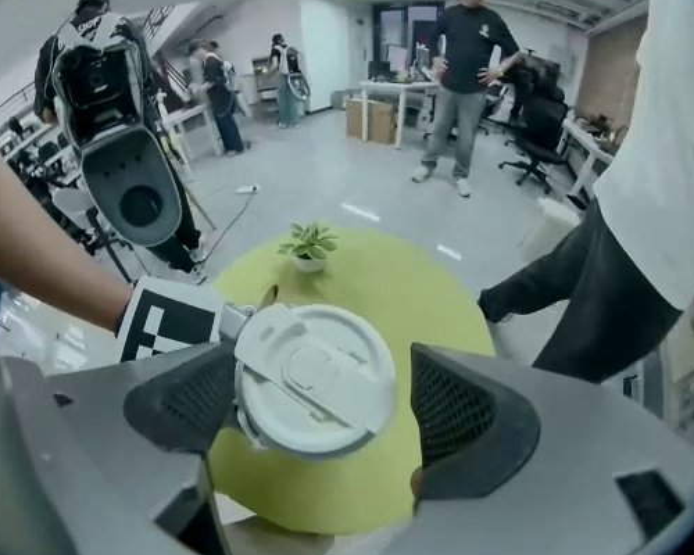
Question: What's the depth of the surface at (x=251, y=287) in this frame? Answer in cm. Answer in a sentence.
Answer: The surface at (x=251, y=287) sits 36.0 cm from the camera.

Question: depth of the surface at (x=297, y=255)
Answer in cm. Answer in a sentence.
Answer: The surface at (x=297, y=255) has a depth from the camera of 35.4 cm.

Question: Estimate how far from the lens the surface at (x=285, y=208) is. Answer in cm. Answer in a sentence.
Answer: Relative to the camera, the surface at (x=285, y=208) sits at a depth of 155.6 cm.

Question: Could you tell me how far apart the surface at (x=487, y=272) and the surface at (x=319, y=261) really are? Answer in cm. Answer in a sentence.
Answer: The distance from the surface at (x=487, y=272) to the surface at (x=319, y=261) is 129.5 cm.

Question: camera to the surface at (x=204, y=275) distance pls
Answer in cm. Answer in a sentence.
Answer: The surface at (x=204, y=275) appears at a camera distance of 116.4 cm.

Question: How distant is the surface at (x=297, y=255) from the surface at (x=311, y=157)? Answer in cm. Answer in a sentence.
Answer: In the real scene, the surface at (x=311, y=157) and the surface at (x=297, y=255) are separated by 219.9 cm, point to point.

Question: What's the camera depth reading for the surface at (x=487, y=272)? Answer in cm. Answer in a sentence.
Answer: The z-distance from the camera to the surface at (x=487, y=272) is 123.8 cm.

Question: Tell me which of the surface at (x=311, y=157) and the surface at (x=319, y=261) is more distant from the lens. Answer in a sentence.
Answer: Between the surface at (x=311, y=157) and the surface at (x=319, y=261), the greater distance from the camera belongs to the surface at (x=311, y=157).

